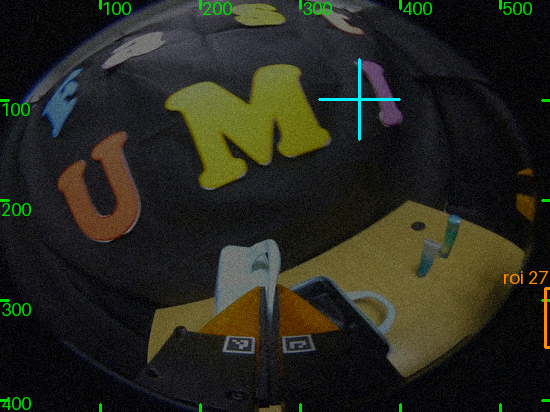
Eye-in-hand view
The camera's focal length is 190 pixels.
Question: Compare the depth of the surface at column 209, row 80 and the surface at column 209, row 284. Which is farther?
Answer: surface at column 209, row 284

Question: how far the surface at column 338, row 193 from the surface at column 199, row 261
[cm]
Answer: 49.0

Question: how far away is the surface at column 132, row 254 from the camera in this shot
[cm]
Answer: 42.2

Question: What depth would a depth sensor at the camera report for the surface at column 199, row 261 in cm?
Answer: 49.1

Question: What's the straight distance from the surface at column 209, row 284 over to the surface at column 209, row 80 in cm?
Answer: 69.9

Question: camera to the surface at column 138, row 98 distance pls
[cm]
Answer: 32.5

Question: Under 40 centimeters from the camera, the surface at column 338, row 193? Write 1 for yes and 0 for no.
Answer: 0

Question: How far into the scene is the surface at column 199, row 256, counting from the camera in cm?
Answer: 48.7

